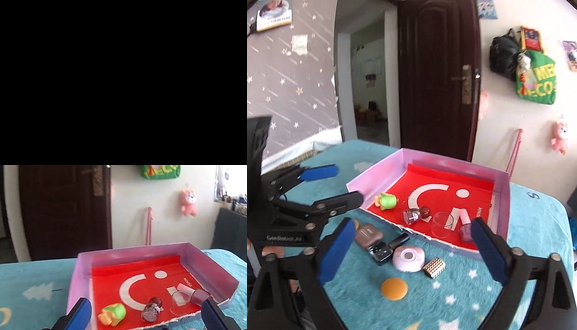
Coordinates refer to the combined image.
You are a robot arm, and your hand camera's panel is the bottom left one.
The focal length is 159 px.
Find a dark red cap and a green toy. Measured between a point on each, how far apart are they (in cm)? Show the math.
Dark red cap: at (151, 312), depth: about 26.4 cm
Green toy: at (113, 314), depth: about 24.4 cm
Gap across the image: about 6.2 cm
Depth gap = 26.4 - 24.4 = 2.0 cm
Straight-line distance = sqrt(gap across the image^2 + depth gap^2) = sqrt(6.2^2 + 2.0^2) = 6.5 cm
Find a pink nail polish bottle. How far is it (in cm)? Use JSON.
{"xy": [199, 296], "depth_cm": 31.2}
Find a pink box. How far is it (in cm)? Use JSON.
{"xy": [213, 271], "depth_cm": 35.4}
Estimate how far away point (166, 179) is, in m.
1.15
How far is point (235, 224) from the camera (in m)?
1.27
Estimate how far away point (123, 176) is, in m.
1.16
